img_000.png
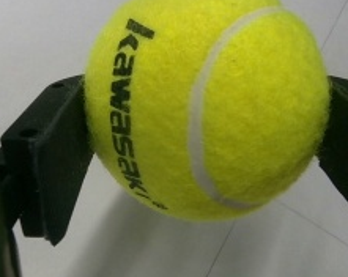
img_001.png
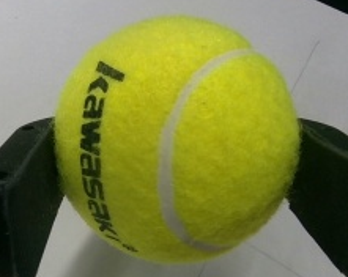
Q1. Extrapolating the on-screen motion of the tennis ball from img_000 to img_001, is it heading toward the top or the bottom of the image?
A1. The bottom

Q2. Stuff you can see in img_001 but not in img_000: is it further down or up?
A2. Up

